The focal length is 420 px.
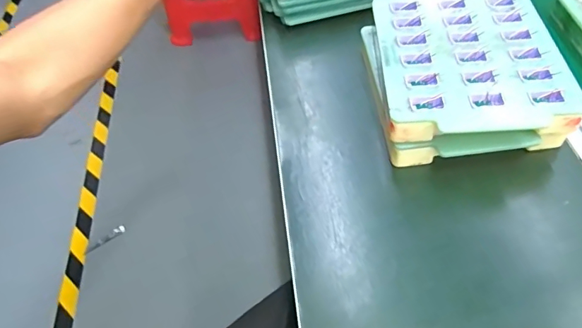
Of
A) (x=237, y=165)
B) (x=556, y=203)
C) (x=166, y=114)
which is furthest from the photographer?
(x=166, y=114)

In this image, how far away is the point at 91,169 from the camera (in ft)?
4.870

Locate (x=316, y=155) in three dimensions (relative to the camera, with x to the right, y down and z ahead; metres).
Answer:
(0.027, -0.008, 0.430)

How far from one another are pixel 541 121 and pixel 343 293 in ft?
0.750

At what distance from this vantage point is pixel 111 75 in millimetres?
1742

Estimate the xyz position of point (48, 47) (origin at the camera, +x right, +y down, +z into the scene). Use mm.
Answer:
(-204, -98, 400)

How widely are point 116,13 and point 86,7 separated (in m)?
0.025

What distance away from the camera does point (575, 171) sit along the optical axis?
0.379 m

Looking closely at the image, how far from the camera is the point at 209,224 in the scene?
1.271 metres

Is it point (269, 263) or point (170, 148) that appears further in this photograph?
point (170, 148)

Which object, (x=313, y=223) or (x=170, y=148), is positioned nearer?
(x=313, y=223)

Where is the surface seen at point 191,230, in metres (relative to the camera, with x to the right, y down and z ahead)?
(-0.282, 0.197, 1.262)

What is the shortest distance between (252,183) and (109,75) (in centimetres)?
82.2

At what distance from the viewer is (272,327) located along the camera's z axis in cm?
52.1

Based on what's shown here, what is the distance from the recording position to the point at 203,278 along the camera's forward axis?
1.192m

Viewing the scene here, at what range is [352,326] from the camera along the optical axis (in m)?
0.316

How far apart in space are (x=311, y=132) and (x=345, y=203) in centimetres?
10.0

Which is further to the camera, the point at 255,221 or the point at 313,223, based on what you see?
the point at 255,221

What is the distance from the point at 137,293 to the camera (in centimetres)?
118.1

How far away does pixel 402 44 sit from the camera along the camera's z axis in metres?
0.434

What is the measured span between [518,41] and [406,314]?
30.2 centimetres

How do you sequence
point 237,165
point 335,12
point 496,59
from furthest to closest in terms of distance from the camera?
1. point 237,165
2. point 335,12
3. point 496,59
